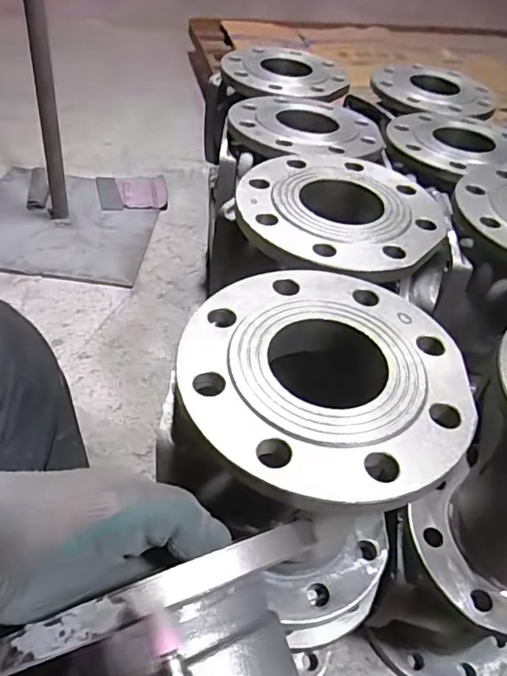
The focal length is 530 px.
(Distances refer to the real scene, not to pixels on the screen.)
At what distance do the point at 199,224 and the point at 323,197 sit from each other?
714 millimetres

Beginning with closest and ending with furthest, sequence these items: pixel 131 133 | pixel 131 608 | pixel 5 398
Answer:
pixel 131 608 < pixel 5 398 < pixel 131 133

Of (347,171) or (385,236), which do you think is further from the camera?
(347,171)

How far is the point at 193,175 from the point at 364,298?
110.5cm

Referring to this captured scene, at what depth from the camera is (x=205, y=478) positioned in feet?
1.164

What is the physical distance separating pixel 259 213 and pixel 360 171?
13.2cm

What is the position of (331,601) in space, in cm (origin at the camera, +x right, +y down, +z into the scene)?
(6.5, 21.7, 43.5)

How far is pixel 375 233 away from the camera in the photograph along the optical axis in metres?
0.458

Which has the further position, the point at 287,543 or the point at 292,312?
the point at 292,312

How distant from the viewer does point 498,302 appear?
0.525 metres

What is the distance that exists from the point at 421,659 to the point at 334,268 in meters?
0.496

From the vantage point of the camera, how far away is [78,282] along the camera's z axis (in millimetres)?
1039

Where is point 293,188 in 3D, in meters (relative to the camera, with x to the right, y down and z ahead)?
(0.038, -0.140, 0.494)

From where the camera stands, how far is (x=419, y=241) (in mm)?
462

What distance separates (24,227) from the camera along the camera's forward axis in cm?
113.6

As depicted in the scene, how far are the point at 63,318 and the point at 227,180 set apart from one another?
1.524ft

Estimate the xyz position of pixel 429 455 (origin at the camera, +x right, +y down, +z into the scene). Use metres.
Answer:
(0.102, 0.068, 0.306)

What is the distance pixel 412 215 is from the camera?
1.594 feet

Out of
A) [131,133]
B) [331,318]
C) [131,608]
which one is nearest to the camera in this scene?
[131,608]

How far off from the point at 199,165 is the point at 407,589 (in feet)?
3.846

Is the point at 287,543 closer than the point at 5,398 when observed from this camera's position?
Yes

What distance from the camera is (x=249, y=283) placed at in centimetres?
40.3

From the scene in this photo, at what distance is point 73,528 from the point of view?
0.725 ft
